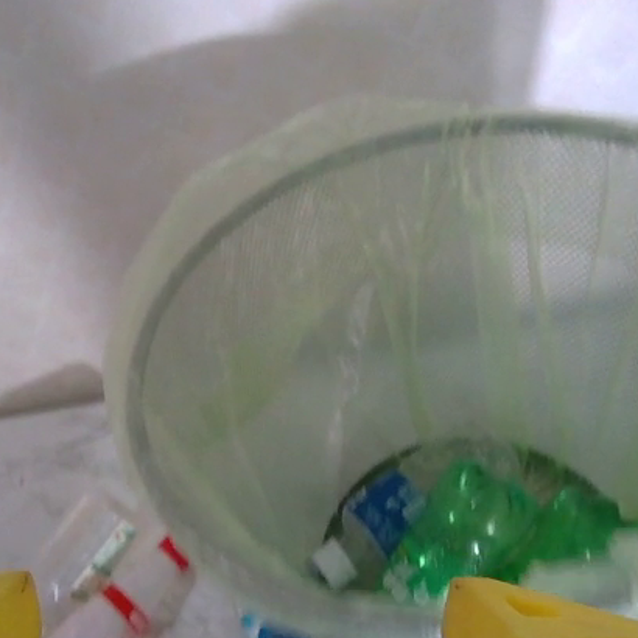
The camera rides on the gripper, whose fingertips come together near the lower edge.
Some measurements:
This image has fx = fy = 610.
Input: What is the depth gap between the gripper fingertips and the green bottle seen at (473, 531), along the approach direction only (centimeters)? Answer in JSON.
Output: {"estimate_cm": 24.0}
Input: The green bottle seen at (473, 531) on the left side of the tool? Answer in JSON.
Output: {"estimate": false}
